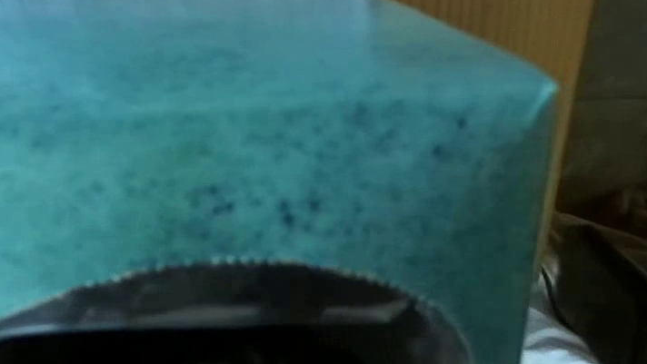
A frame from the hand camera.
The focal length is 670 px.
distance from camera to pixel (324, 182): 92 millimetres
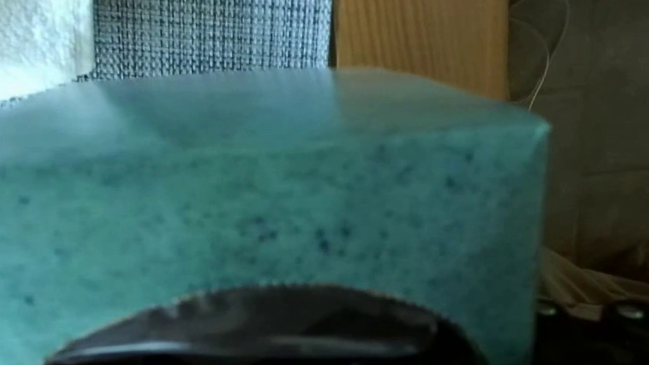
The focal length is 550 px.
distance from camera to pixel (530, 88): 947 millimetres
